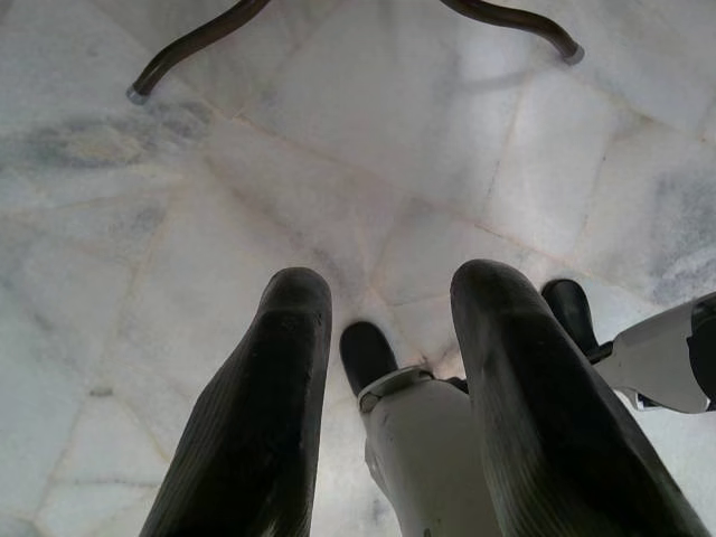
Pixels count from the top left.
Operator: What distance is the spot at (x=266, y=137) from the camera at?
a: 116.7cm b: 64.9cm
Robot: b: 64.9cm
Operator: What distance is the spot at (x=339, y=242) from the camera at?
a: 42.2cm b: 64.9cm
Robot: b: 64.9cm
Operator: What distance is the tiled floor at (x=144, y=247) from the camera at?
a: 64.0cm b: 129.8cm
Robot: a: 64.0cm
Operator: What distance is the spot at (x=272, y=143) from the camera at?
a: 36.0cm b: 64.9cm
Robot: b: 64.9cm
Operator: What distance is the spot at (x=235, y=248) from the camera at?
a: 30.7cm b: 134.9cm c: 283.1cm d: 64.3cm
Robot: d: 64.3cm
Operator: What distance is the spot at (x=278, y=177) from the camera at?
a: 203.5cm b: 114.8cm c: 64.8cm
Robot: c: 64.8cm
